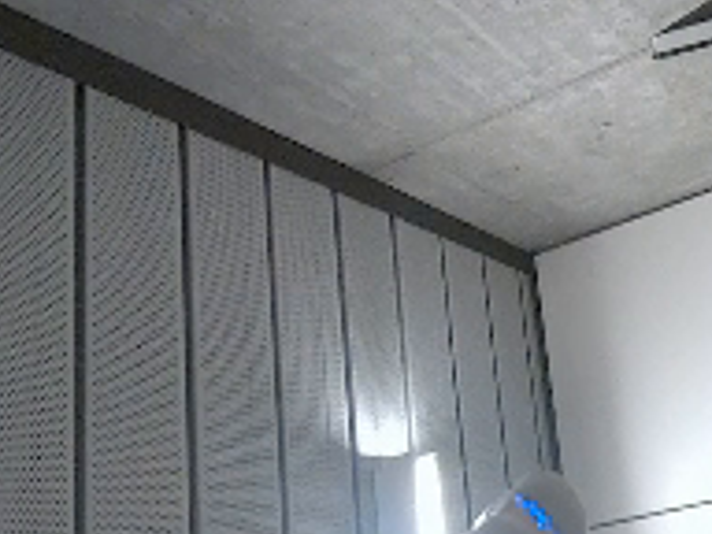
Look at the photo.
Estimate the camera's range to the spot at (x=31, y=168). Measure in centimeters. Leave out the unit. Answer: 170.1
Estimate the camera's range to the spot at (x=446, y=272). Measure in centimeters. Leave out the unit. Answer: 243.6
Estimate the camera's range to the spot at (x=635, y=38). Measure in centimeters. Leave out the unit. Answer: 175.3
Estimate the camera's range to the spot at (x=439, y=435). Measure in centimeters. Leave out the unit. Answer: 222.2
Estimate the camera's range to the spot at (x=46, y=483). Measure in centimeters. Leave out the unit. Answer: 154.6
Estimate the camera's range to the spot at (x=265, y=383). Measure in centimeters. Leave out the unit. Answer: 189.2
